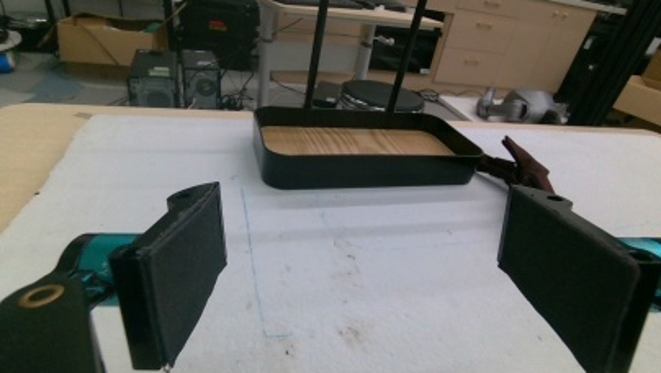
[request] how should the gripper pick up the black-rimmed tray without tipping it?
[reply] grip the rim firmly and keep it level
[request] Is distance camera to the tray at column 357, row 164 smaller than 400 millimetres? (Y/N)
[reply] Y
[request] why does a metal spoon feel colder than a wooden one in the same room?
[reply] metal conducts heat away from your hand faster than wood does.
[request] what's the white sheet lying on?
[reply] the table
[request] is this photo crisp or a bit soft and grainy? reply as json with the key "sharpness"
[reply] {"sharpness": "a bit soft and grainy"}
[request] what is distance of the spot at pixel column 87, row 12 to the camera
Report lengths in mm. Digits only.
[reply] 2412
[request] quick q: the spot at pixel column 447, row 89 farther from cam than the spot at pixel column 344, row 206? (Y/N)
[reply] Y
